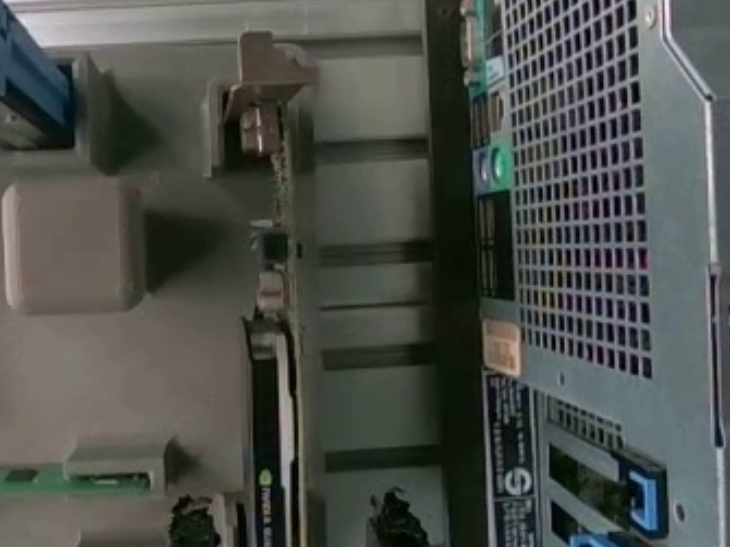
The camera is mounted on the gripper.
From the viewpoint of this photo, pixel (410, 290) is 33.7 centimeters away.
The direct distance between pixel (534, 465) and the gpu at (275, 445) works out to 12.0 centimeters.
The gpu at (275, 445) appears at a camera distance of 24.8 centimeters.
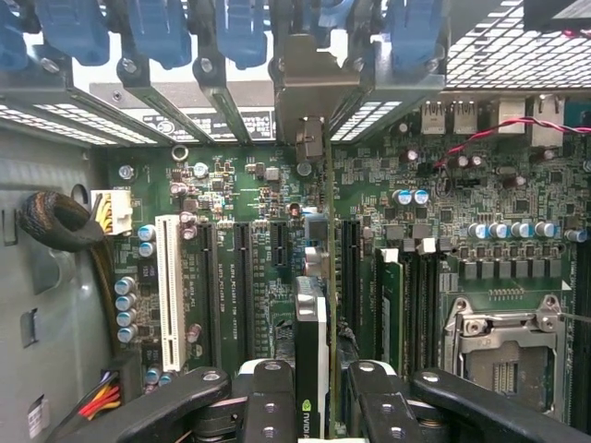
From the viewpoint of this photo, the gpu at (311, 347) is 12.5 centimeters away.
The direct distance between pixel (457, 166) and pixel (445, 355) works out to 11.2 centimeters.
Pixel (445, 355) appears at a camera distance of 21.6 centimeters.
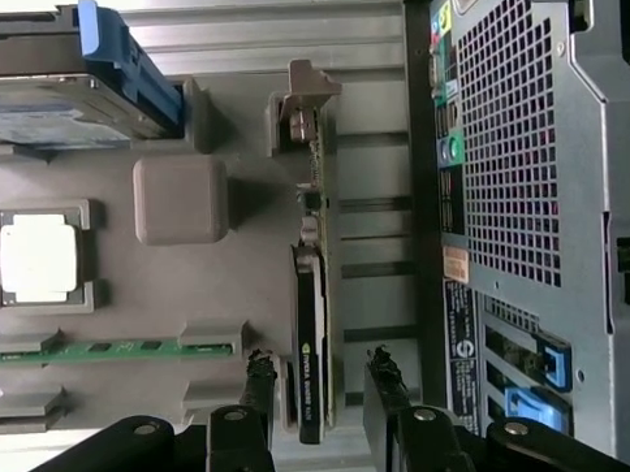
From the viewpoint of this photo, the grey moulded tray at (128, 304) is 30.3 centimeters away.
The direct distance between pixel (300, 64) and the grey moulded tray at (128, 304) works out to 19.1 centimeters.
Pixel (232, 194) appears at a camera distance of 30.5 centimeters.
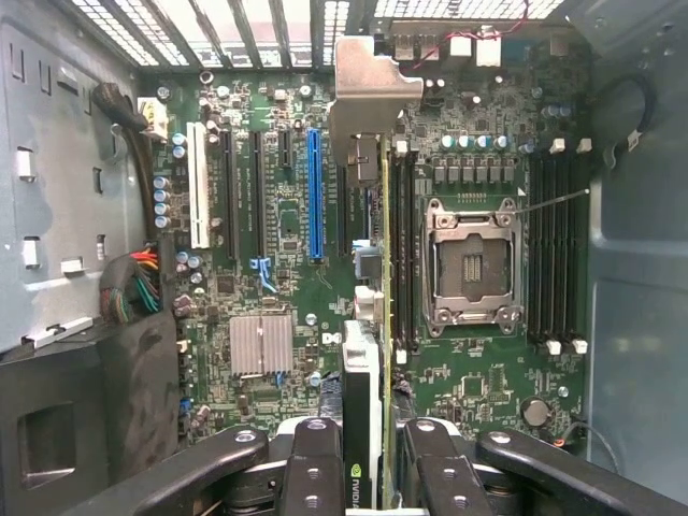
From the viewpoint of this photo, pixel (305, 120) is 30.4 centimeters away.
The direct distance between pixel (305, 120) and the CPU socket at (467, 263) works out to 15.8 centimeters.
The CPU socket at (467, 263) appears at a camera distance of 31.5 centimeters.
